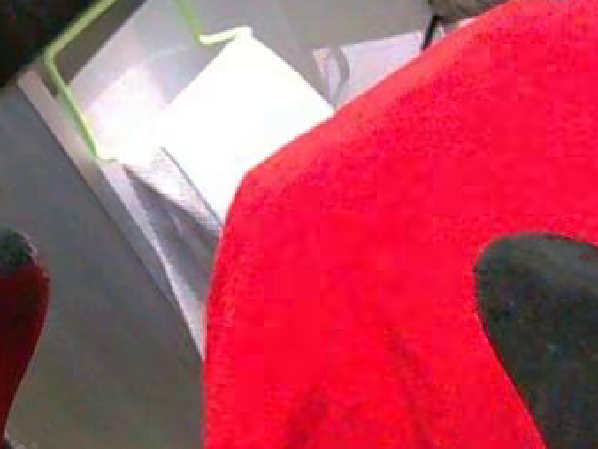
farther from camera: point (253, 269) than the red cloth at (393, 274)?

yep

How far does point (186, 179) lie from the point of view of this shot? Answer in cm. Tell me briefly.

Seen from the camera, point (186, 179) lies at a depth of 49.2 cm.

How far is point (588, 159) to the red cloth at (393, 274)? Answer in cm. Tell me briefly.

Going straight from point (588, 159) to the red cloth at (393, 274) covers 6.1 cm.

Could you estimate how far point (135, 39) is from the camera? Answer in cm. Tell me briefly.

Point (135, 39) has a depth from the camera of 54.9 cm.

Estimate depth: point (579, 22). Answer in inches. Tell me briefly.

Relative to the camera, point (579, 22) sits at a depth of 10.2 in.

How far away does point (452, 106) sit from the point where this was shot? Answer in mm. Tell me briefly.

Point (452, 106) sits 239 mm from the camera.

